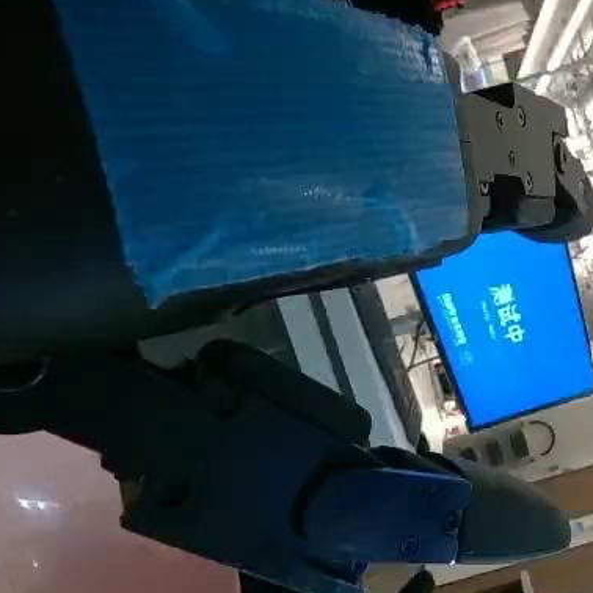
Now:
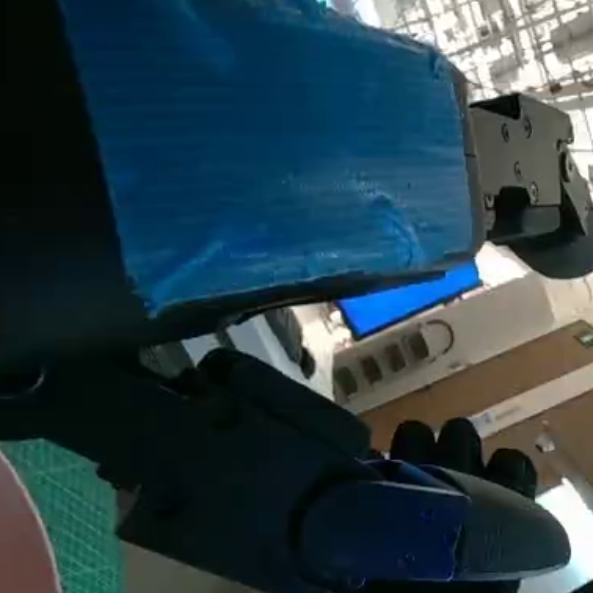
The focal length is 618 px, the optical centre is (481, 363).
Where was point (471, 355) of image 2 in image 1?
[571, 460]
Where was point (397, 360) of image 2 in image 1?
[496, 455]
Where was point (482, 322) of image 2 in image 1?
[585, 428]
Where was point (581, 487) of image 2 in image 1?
out of view
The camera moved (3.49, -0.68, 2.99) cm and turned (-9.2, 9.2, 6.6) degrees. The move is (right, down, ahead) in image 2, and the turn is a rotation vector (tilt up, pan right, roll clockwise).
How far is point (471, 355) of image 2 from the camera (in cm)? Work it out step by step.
In image 1: (571, 460)
Lens distortion: small
With the camera's turn undone = (571, 460) rotated by (9.2, -9.2, -6.6) degrees = (475, 354)
Parallax in x = 475 - 471 = 4 px, too small to triangulate
Depth: about 469.1 cm
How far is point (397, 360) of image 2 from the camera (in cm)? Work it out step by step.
In image 1: (496, 455)
Lens distortion: small
With the camera's turn undone = (496, 455) rotated by (9.2, -9.2, -6.6) degrees = (401, 359)
Parallax in x = 401 - 397 = 4 px, too small to triangulate
Depth: about 463.4 cm
